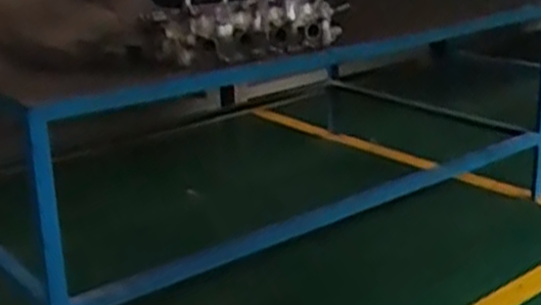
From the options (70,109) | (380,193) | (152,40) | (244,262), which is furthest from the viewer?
(380,193)

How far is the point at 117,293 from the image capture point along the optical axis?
5.414 feet

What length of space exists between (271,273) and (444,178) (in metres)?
0.640

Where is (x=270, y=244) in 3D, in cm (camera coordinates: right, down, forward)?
(0.0, 21.7, 185.3)

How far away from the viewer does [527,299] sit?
2.013 metres

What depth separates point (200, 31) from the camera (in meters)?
1.592

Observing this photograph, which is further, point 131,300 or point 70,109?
point 131,300

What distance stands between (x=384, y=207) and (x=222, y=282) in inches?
22.92

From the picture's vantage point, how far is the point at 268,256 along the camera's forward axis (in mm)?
1845

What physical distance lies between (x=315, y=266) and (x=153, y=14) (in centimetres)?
72.3

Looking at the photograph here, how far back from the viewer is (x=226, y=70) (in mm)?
1658

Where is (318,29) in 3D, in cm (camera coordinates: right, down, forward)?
(10.9, -28.1, 177.1)

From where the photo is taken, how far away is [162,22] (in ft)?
5.190

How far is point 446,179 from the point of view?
7.265 ft

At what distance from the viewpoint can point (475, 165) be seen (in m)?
2.192

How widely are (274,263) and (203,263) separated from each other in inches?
7.35

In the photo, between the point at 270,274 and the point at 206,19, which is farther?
the point at 270,274

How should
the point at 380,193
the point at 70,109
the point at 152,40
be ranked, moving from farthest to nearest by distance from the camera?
the point at 380,193
the point at 152,40
the point at 70,109

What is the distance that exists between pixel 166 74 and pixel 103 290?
471mm

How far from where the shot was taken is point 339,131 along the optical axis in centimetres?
297.7

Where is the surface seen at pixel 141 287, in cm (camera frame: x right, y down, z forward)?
(-27.5, 28.7, 167.6)

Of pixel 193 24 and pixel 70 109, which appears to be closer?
pixel 70 109

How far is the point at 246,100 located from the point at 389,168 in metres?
0.554
